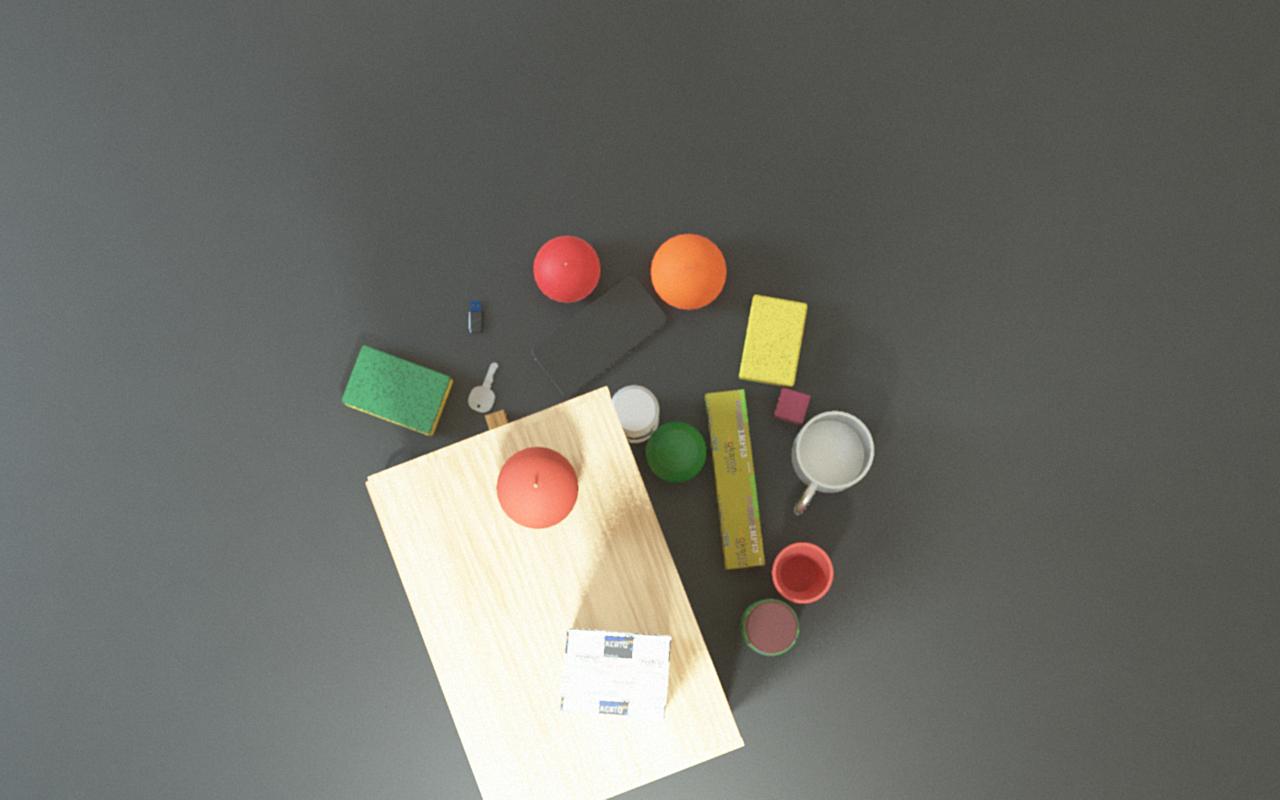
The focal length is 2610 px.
[request] In this picture, how far from the camera is the plug at (475, 317)?
[reply] 2.92 m
[request] In this picture, how far from the camera is the block at (791, 406)?
[reply] 2.89 m
[request] In this picture, how far from the camera is the jar at (769, 627)?
[reply] 2.80 m
[request] In this picture, how far from the camera is the can at (636, 412)?
[reply] 2.79 m
[request] In this picture, how far from the camera is the spot at (95, 496)?
[reply] 2.92 m
[request] In this picture, how far from the camera is the spot at (679, 393)?
[reply] 2.92 m
[request] distance the plug at (475, 317) and the spot at (790, 579)
[reply] 0.46 m
